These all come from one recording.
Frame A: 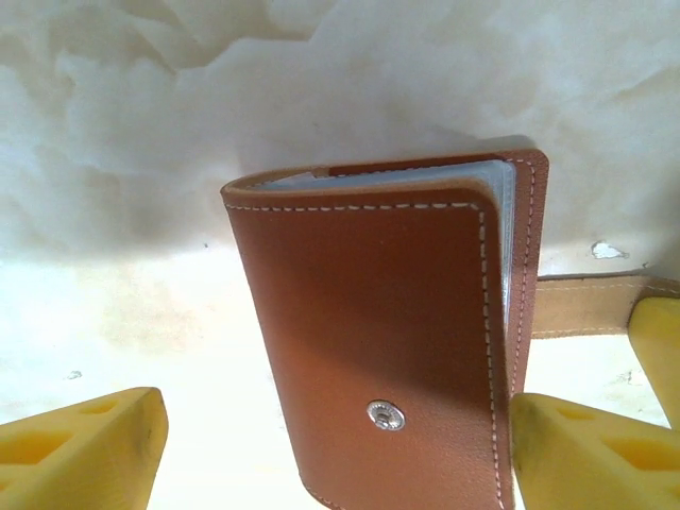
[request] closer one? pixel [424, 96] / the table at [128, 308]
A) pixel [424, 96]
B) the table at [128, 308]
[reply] A) pixel [424, 96]
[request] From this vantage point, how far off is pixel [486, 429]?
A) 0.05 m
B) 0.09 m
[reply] B) 0.09 m
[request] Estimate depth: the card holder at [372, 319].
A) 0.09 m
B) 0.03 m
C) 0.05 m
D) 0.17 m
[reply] A) 0.09 m
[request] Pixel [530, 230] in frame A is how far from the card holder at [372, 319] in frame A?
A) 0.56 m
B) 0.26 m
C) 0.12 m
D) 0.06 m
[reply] D) 0.06 m
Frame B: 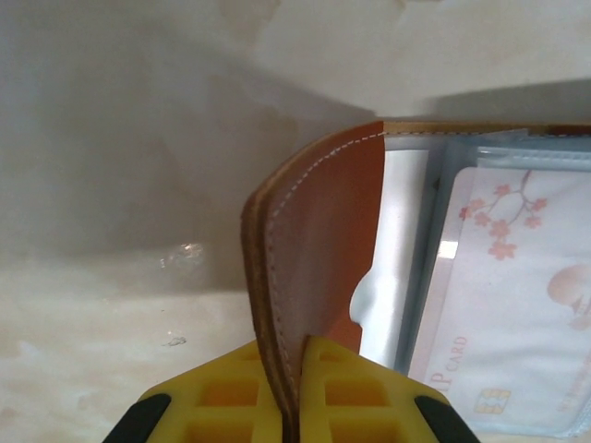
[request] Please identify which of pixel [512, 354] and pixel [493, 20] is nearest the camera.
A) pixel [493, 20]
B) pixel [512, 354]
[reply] A) pixel [493, 20]
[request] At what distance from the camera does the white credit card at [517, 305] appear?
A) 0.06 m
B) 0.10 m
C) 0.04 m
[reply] B) 0.10 m
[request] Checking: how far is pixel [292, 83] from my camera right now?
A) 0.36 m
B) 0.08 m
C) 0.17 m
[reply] B) 0.08 m
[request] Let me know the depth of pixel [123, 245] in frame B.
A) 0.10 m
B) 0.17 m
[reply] A) 0.10 m
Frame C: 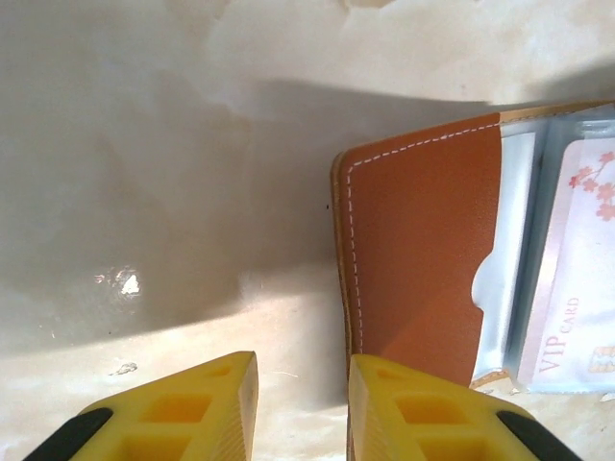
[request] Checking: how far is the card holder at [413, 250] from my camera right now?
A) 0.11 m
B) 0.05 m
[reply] A) 0.11 m
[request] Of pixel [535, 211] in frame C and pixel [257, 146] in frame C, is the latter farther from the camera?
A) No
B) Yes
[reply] A) No
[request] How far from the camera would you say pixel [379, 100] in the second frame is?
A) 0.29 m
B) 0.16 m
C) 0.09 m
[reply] C) 0.09 m
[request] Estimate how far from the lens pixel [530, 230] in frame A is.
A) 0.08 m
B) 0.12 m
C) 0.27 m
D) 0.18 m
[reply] B) 0.12 m
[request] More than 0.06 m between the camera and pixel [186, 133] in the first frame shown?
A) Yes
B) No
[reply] A) Yes
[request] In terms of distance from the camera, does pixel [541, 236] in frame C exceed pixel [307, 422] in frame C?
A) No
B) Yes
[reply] A) No
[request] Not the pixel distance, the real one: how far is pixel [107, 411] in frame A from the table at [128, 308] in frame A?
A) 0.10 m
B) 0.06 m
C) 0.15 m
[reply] B) 0.06 m
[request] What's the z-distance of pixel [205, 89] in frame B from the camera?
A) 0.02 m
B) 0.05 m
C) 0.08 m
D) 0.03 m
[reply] C) 0.08 m
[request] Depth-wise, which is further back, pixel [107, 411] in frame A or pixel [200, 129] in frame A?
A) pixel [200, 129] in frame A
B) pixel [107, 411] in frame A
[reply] A) pixel [200, 129] in frame A
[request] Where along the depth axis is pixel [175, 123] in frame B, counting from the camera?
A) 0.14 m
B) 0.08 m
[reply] B) 0.08 m
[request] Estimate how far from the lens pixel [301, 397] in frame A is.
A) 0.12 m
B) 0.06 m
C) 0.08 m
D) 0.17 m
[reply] A) 0.12 m
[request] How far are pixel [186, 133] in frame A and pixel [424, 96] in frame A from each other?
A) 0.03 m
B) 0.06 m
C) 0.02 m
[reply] B) 0.06 m
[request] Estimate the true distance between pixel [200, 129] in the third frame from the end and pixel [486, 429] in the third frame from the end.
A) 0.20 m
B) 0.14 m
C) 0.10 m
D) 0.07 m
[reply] C) 0.10 m
